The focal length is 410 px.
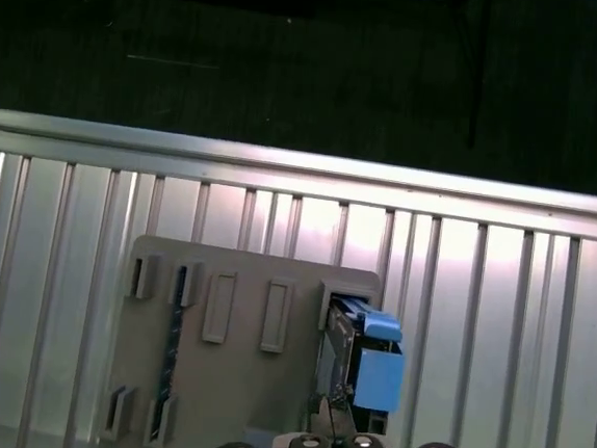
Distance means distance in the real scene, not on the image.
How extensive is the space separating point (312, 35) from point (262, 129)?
0.309 metres

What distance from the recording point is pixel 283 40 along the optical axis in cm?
118.8

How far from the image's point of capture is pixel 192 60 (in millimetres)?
1183

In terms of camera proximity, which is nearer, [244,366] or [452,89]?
[244,366]

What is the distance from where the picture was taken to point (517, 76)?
118.1cm

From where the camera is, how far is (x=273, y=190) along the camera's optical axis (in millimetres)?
354

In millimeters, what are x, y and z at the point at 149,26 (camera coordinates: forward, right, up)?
(1194, -427, 565)

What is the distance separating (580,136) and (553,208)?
3.377 ft

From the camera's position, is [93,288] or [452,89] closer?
[93,288]

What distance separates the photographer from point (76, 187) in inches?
13.90

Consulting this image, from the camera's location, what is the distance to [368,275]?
13.39 inches

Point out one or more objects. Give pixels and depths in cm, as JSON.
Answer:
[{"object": "disk", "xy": [364, 361], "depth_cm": 18.5}, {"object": "grey holder", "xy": [240, 282], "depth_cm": 33.7}]

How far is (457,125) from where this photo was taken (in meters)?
1.155

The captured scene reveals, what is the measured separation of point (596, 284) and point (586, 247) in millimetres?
32

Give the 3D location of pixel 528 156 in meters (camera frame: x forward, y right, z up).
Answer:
(1.149, 0.645, 0.189)

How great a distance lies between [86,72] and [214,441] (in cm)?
117.7

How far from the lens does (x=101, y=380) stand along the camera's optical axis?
0.338m
